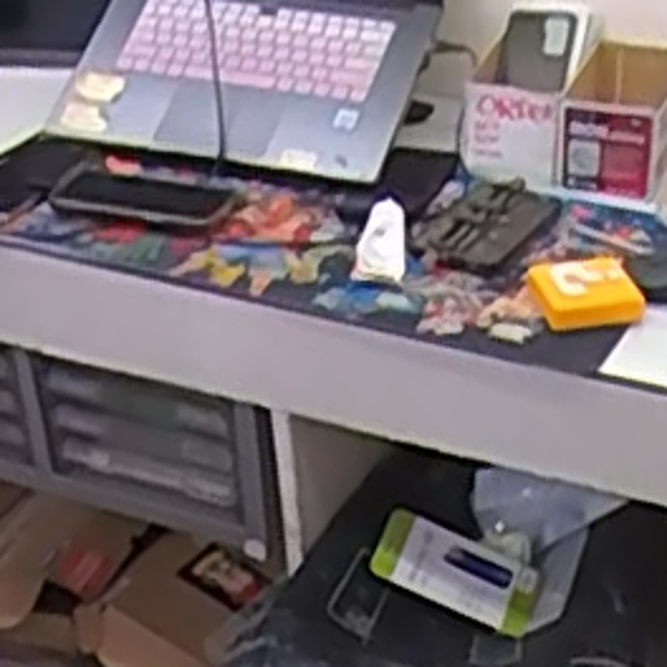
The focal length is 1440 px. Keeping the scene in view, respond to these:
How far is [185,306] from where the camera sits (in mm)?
1222

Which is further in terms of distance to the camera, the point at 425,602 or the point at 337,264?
the point at 425,602

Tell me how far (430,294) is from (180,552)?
801 millimetres

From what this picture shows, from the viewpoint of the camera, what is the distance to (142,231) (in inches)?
48.52

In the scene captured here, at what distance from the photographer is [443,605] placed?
4.285 ft

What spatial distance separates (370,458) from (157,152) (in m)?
0.332

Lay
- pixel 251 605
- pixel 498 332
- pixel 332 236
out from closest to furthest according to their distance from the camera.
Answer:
pixel 498 332
pixel 332 236
pixel 251 605

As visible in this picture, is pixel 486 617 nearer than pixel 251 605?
Yes

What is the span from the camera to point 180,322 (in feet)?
4.074

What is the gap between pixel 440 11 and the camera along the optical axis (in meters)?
1.300

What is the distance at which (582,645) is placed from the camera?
4.029 ft

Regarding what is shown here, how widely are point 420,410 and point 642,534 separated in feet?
1.008

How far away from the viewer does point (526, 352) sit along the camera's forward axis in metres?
1.069

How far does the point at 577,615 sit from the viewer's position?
4.161 ft

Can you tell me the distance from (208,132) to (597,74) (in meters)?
0.345

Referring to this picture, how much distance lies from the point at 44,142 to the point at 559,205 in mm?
482

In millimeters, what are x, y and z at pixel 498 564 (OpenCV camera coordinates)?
(154, 216, 1332)

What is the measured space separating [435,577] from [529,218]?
34.4cm

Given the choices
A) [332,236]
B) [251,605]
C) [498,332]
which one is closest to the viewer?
[498,332]

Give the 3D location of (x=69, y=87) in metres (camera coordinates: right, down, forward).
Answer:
(-0.237, -0.222, 1.368)

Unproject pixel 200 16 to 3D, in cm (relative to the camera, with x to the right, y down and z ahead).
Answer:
(-11.7, -28.4, 134.8)

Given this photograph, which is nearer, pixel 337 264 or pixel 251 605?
pixel 337 264

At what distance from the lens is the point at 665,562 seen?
4.258 ft
